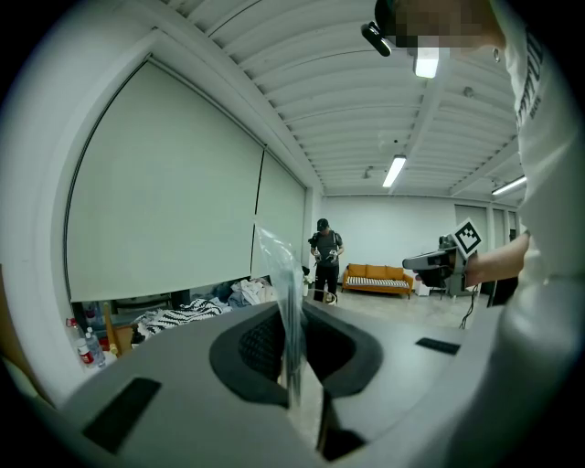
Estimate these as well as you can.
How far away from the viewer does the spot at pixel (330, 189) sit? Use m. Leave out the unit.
3.99
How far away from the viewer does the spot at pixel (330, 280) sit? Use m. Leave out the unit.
2.14
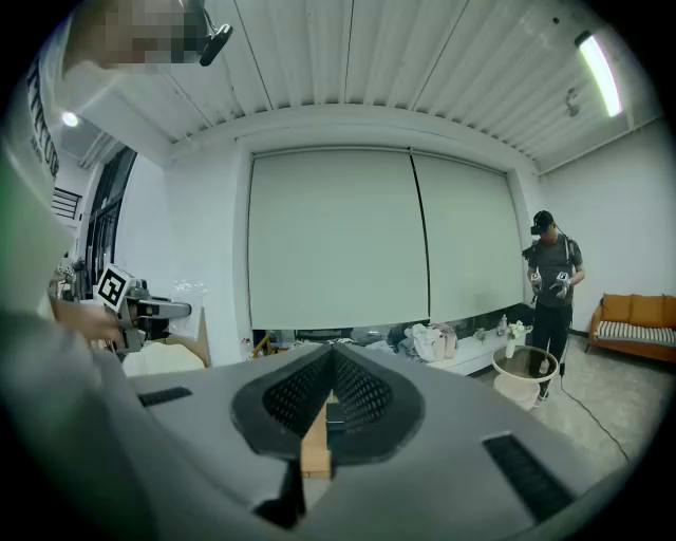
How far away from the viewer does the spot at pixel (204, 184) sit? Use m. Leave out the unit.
1.22
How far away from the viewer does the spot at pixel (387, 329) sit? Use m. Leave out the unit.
1.75
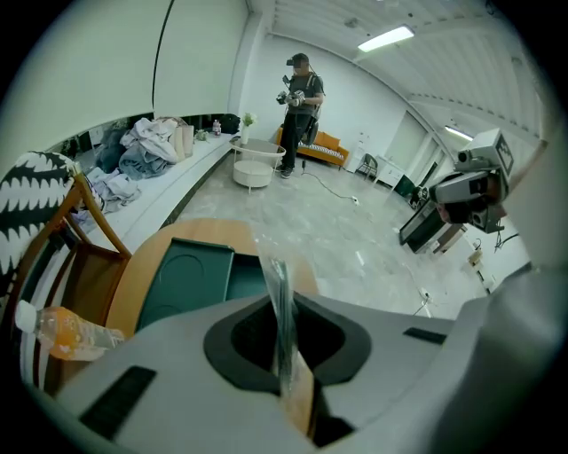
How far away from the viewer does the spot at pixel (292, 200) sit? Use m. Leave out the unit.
1.47
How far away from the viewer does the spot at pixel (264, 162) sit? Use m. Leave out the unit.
1.53
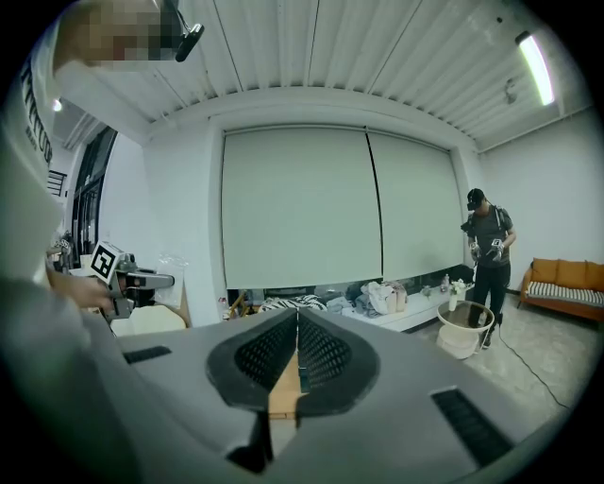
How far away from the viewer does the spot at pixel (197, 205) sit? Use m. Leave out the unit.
1.18
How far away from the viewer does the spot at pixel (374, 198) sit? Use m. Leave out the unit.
1.47
